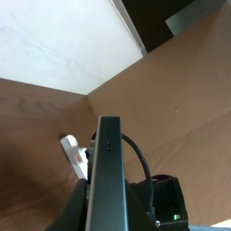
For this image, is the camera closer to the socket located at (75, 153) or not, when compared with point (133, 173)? yes
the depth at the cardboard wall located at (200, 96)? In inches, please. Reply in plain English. Somewhere near 37.1 inches.
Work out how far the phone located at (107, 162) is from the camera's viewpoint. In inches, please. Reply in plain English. 3.4 inches.
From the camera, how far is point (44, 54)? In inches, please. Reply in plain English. It's roughly 22.9 inches from the lens.
